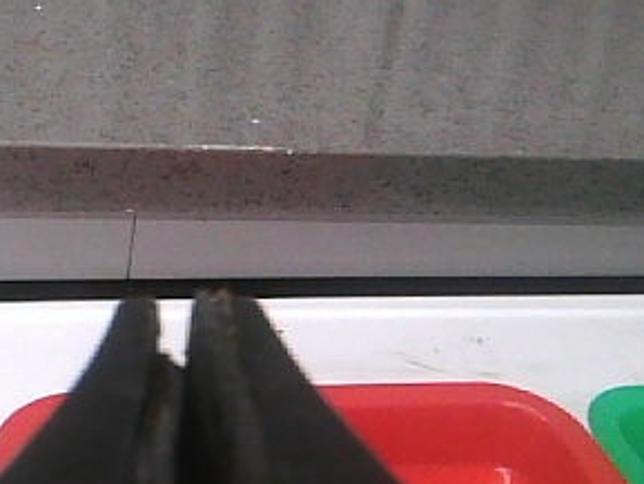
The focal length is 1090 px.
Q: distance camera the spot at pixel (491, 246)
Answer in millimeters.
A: 651 millimeters
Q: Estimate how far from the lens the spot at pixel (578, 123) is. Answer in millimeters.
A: 663 millimeters
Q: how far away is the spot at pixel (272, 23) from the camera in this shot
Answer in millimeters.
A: 728 millimeters
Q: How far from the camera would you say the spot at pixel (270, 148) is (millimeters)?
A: 567 millimeters
